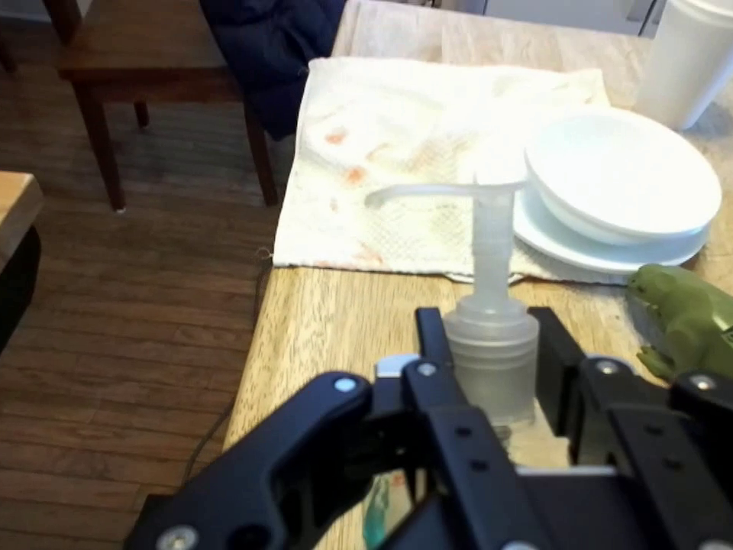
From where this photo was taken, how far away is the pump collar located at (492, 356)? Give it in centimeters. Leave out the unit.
14.6
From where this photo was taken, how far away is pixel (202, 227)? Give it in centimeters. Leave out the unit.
166.7
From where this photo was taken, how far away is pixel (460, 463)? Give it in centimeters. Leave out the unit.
8.8
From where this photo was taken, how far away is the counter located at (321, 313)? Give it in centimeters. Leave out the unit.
33.8
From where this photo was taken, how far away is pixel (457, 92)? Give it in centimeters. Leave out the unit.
51.9
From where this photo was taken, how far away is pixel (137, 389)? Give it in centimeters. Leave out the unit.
132.2
